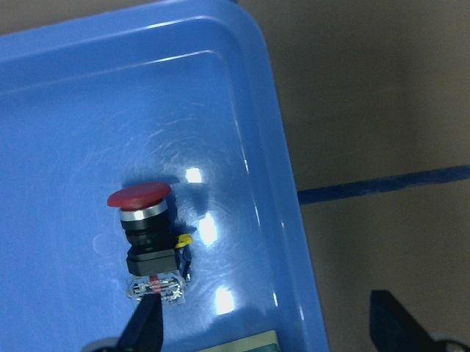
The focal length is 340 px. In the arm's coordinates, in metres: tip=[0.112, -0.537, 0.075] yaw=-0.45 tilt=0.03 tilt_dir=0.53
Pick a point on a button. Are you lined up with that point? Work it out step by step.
Button: pixel (148, 233)
Spot straight below the gripper: (253, 249)
Offset right in the image: about -0.066 m
Offset up in the image: about 0.019 m
Image right, in the arm's axes = (cos(yaw), sin(yaw)) = (cos(-0.45), sin(-0.45)) = (0.900, -0.435)
Image up, in the arm's axes = (-sin(yaw), cos(yaw)) = (0.435, 0.900)
Move = offset right * image right + offset up * image up = -0.066 * (0.900, -0.435) + 0.019 * (0.435, 0.900) = (-0.051, 0.046) m
New position = tip + move = (0.112, -0.537) + (-0.051, 0.046) = (0.061, -0.491) m
Distance to move = sqrt((-0.051)^2 + 0.046^2) = 0.069 m
Lined up (within 0.02 m)? 0.069 >= 0.02, so no
